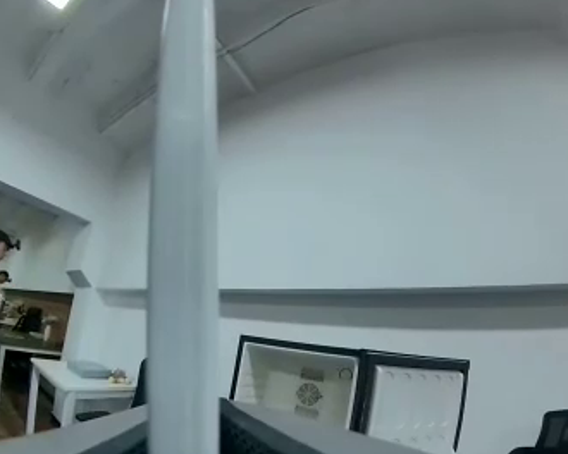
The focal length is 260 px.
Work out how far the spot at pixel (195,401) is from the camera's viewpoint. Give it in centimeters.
4.9 centimeters.
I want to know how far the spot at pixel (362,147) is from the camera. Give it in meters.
1.470 meters.
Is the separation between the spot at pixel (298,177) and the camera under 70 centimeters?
No.
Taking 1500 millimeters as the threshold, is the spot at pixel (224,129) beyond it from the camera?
Yes.
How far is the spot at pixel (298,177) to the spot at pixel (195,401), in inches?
60.7 inches.
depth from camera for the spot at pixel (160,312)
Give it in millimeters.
52 millimeters.
